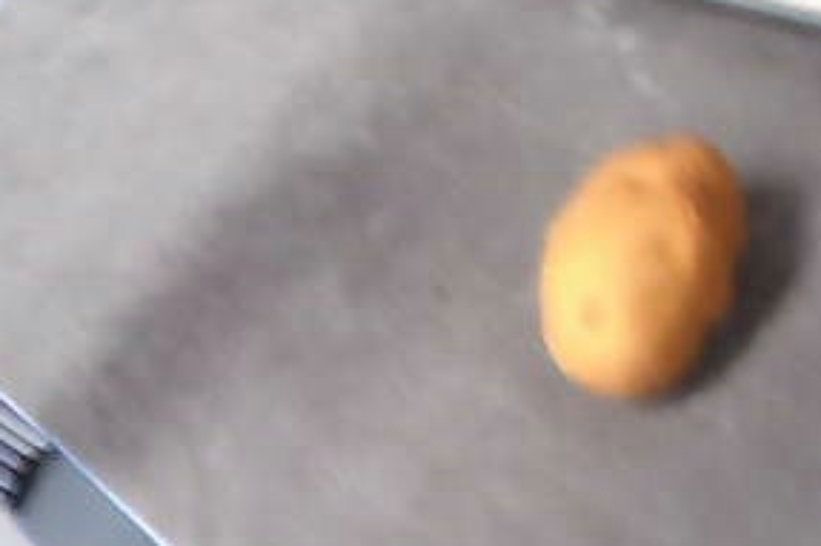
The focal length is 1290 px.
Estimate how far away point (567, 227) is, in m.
0.449
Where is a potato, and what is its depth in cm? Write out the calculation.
Position in the image: (639, 264)
Endpoints: (643, 141), (643, 398)
Apparent size = 398 - 141 = 257 px
Real size ≈ 9.0 cm
Distance from the camera = focal length × real size / apparent size = 1290 × 9.0 / 257 = 45.2 cm
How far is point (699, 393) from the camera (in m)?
0.453
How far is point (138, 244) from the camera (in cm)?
66.2
